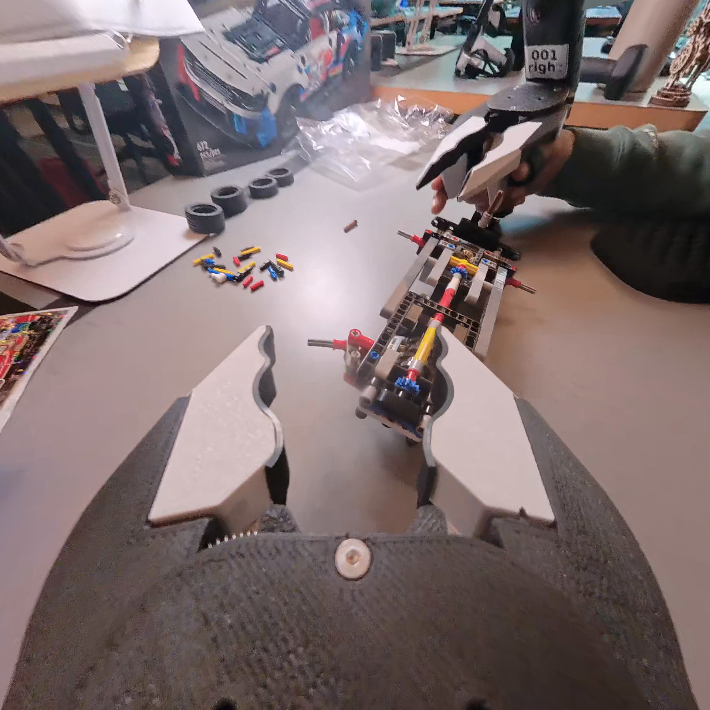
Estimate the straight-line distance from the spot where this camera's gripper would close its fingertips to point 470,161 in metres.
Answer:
0.275

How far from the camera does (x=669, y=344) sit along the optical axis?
249mm

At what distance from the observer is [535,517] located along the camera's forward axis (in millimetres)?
60

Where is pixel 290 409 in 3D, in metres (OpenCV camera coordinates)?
(-0.047, 0.040, 0.216)

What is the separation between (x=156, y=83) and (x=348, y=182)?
0.286m

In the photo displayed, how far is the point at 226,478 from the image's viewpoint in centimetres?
6.7

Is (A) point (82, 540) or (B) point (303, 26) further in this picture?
(B) point (303, 26)

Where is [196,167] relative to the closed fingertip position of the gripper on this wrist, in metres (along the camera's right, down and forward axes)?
(-0.256, -0.289, 0.331)

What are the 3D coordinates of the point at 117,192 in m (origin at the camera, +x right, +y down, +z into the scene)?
(-0.309, -0.211, 0.387)

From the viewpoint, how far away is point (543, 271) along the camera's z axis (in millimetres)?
315

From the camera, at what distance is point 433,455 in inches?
2.85

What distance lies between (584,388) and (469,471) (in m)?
0.212

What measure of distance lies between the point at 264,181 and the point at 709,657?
59.1cm

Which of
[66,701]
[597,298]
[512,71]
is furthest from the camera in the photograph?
[512,71]

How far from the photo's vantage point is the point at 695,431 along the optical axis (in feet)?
0.655

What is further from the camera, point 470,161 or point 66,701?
point 470,161

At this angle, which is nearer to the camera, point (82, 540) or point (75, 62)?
point (82, 540)

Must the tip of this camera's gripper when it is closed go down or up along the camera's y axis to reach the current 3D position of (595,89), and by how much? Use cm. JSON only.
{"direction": "up", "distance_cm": 48.8}

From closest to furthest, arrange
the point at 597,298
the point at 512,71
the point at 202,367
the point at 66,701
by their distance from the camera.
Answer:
the point at 66,701, the point at 202,367, the point at 597,298, the point at 512,71

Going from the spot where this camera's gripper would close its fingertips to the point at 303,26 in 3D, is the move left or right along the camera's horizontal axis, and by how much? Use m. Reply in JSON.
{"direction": "left", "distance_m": 0.080}

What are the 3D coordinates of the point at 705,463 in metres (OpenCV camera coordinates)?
(0.219, 0.068, 0.186)

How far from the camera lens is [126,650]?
0.133ft

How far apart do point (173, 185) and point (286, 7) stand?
0.310 metres

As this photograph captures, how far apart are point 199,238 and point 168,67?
0.249 metres

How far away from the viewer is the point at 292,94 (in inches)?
20.07

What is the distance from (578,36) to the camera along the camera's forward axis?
0.255m

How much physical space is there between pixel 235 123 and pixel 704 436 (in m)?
0.664
